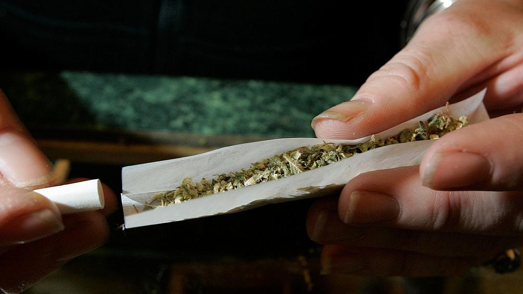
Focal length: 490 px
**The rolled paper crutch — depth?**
Its depth is about 0.123 meters.

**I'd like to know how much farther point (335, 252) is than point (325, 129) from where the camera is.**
Around 0.037 meters, I think.

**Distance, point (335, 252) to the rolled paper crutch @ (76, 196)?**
Approximately 0.098 meters.

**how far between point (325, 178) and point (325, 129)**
roughly 0.020 meters

